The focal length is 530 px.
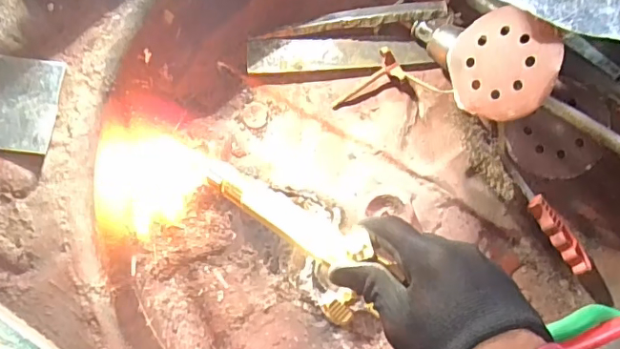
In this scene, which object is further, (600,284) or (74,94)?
(600,284)

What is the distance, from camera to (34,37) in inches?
19.88

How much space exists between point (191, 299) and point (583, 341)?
404 millimetres

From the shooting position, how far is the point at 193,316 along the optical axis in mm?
602

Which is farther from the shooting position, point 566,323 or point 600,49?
point 600,49

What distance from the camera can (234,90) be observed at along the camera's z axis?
65.6 cm

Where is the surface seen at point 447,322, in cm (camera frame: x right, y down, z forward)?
(7.9, 8.5, 30.6)

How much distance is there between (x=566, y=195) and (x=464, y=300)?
37.3cm

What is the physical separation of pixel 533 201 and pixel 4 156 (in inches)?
21.36

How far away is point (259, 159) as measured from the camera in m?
0.63

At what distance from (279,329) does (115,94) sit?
0.31 m

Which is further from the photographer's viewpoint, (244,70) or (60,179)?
(244,70)

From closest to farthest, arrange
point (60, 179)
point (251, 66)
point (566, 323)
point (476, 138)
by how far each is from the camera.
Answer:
point (566, 323)
point (60, 179)
point (476, 138)
point (251, 66)

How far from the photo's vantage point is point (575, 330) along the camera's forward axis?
1.242ft

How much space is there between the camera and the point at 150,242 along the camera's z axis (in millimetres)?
596

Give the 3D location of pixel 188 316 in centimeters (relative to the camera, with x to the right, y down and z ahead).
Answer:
(-13.7, 16.0, 59.9)

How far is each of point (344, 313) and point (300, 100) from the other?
315 mm

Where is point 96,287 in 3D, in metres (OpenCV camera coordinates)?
(-0.195, 0.103, 0.485)

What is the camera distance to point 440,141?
61.0 centimetres

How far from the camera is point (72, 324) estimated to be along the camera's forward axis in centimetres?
47.9

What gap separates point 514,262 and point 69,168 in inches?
19.25

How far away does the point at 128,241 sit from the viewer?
572mm

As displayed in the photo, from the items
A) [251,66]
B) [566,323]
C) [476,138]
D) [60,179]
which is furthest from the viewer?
[251,66]
